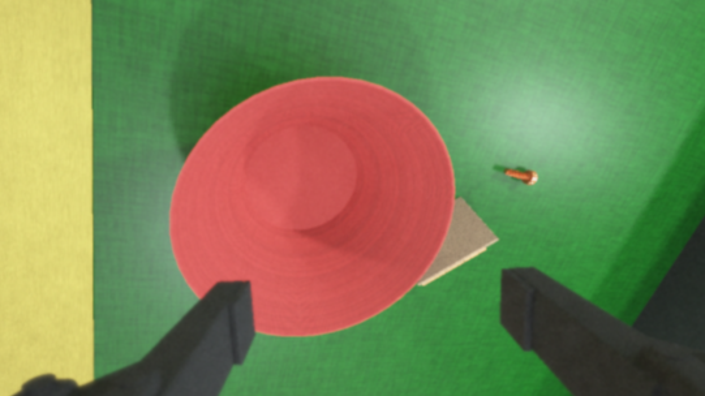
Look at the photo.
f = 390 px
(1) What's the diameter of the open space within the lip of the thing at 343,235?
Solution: 24.0 cm
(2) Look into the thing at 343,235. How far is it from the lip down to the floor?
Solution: 10.1 cm
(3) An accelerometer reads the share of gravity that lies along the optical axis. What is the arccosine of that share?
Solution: 31°
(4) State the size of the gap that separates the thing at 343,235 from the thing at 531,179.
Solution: 16.3 cm
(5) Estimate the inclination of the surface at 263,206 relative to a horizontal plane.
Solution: 1°
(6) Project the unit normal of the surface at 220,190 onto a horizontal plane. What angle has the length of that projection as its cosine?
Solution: 31°
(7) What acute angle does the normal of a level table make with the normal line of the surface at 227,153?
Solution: 59°
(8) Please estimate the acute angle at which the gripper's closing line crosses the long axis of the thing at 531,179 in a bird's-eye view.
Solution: 21°
